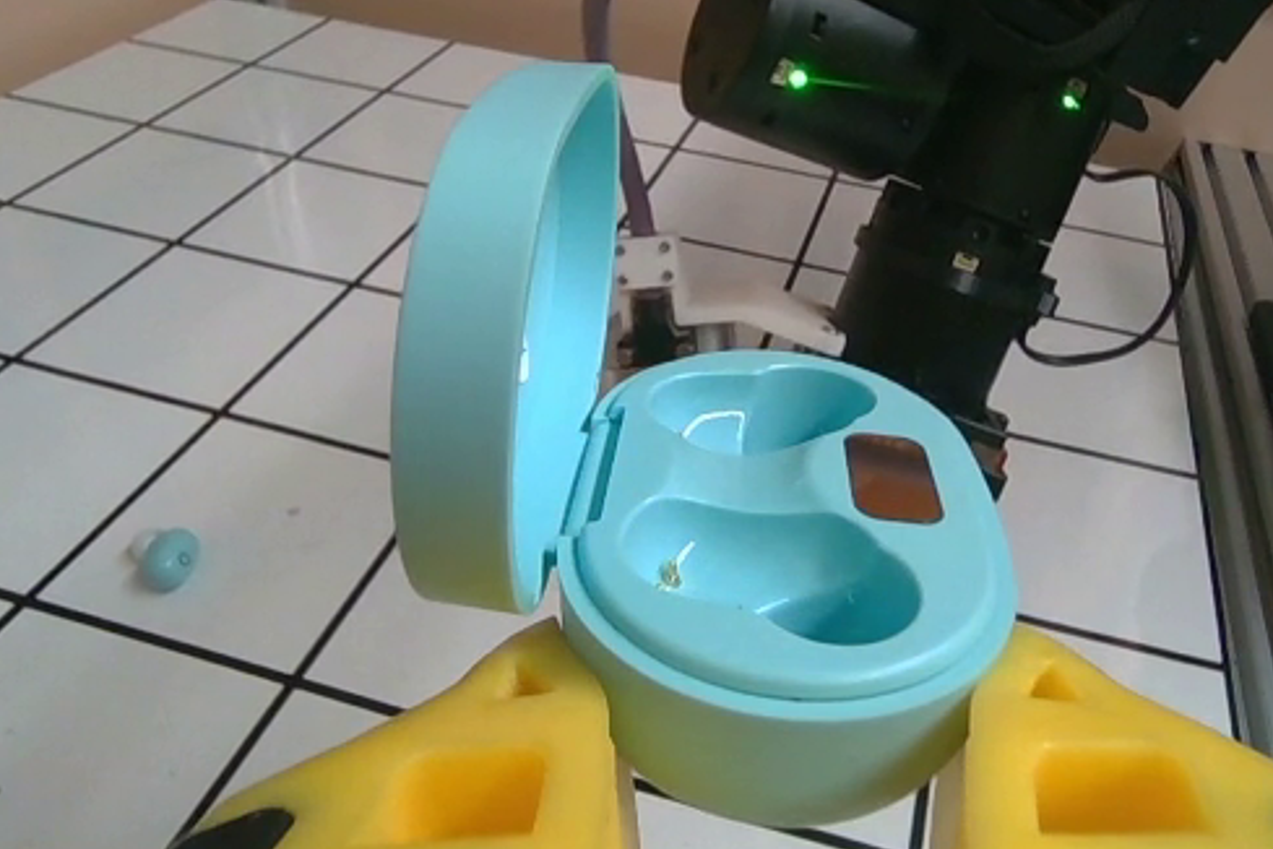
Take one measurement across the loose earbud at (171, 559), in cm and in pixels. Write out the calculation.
Physical size: about 2.1 cm
Opposite edges: (131, 559), (196, 559)
Apparent size = 196 - 131 = 65 px
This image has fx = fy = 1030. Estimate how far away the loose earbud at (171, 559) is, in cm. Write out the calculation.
Distance = focal length * physical size / apparent size = 1030 * 2.1 / 65 = 33.3 cm
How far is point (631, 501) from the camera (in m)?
0.092
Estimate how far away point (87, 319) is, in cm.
45.9
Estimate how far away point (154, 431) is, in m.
0.408
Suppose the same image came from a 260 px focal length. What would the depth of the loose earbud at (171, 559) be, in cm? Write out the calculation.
Distance = focal length * physical size / apparent size = 260 * 2.1 / 65 = 8.4 cm
